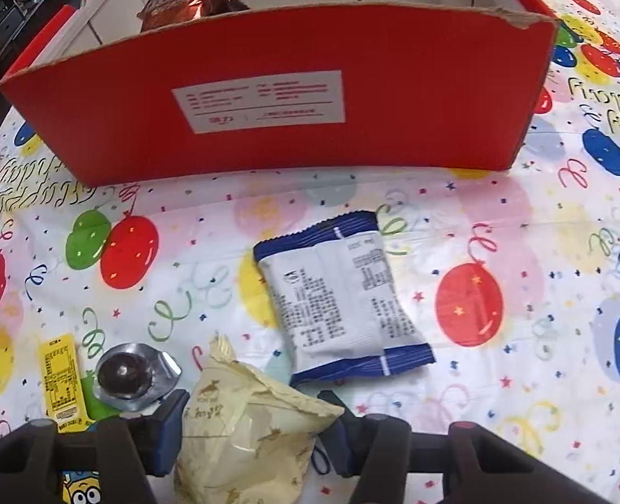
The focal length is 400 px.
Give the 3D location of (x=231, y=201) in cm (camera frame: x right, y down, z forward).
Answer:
(-4.4, -2.9, 22.8)

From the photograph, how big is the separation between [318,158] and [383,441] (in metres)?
0.173

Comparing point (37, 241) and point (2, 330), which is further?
point (37, 241)

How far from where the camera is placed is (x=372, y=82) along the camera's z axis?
0.567 ft

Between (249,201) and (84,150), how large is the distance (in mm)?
108

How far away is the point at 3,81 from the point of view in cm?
15.8

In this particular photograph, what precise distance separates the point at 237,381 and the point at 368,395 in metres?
0.070

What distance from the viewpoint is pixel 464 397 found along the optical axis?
0.542 feet

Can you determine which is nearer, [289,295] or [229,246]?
[289,295]

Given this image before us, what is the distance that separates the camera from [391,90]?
0.579 ft

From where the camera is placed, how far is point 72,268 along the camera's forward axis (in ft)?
0.724

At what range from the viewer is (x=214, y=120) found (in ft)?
0.651

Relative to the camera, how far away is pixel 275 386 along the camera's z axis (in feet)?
0.402

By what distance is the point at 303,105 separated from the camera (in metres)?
0.188

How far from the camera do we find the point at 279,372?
0.179 meters

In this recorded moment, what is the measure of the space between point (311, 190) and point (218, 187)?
55 mm

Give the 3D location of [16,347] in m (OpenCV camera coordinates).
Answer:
(-0.182, 0.055, 0.198)

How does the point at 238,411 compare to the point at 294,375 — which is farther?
the point at 294,375

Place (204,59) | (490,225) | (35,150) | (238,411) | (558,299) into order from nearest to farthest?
(238,411)
(204,59)
(558,299)
(490,225)
(35,150)

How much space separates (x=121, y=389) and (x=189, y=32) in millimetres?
169

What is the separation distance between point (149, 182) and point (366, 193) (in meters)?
0.136

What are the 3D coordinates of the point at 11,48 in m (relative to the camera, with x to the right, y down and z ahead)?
(-2.019, -1.566, 2.033)

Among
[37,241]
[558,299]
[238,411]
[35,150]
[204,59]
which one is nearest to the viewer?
[238,411]
